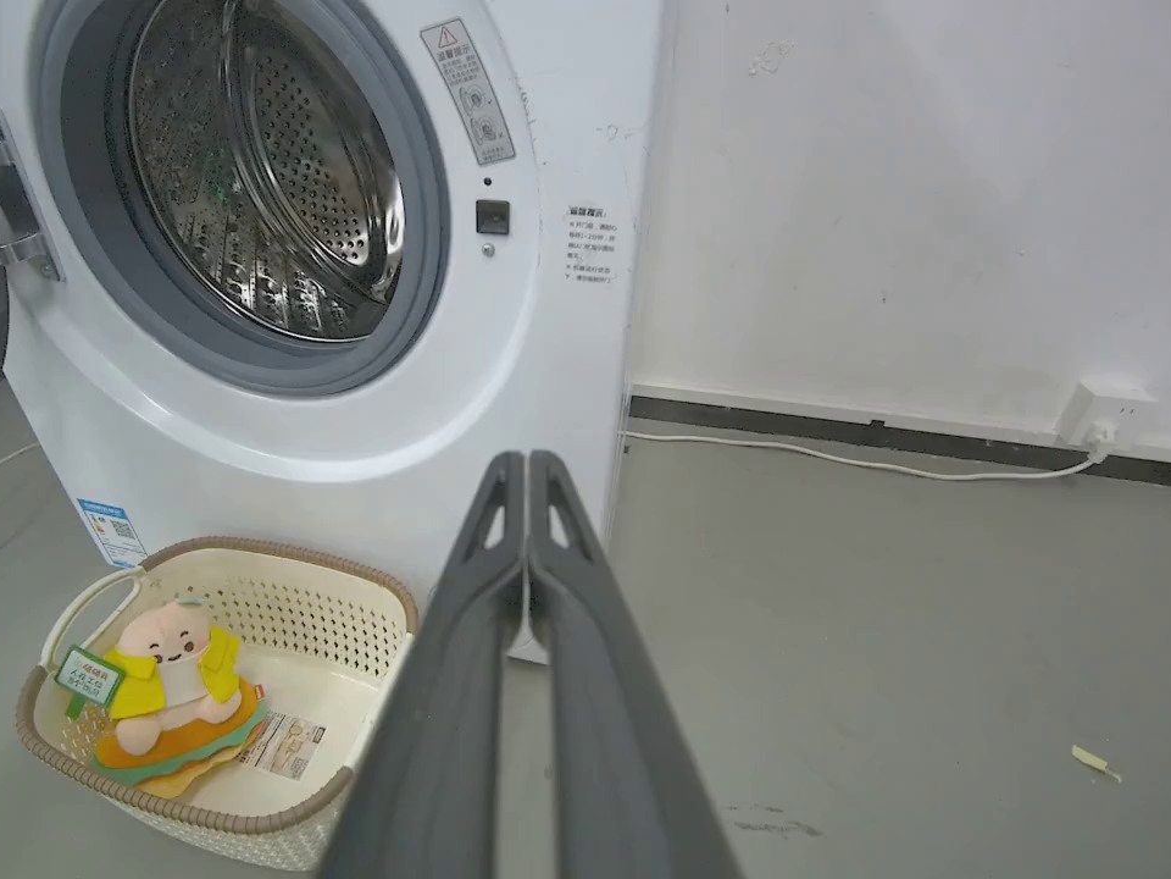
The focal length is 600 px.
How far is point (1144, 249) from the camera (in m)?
0.722
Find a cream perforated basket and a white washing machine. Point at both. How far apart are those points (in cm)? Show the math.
Cream perforated basket: pixel (322, 614), depth: about 61.7 cm
White washing machine: pixel (300, 254), depth: about 50.8 cm
Difference in the image plane: about 34.0 cm
Depth difference = 61.7 - 50.8 = 10.9 cm
Straight-line distance = sqrt(difference in the image plane^2 + depth difference^2) = sqrt(34.0^2 + 10.9^2) = 35.7 cm
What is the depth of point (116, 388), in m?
0.562
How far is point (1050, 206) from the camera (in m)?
0.722
